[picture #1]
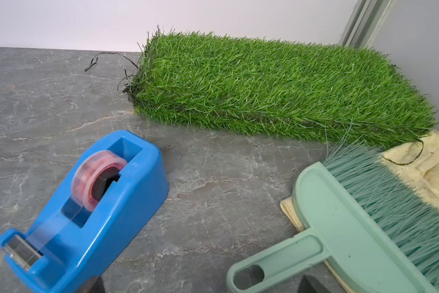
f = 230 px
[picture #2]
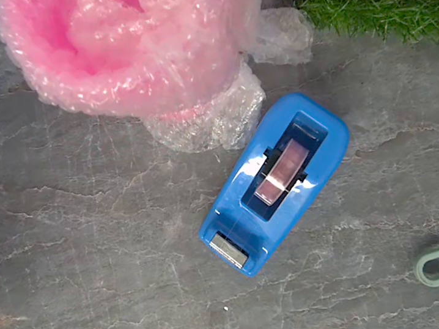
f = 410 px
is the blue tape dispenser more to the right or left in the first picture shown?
left
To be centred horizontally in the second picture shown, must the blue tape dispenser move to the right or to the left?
left
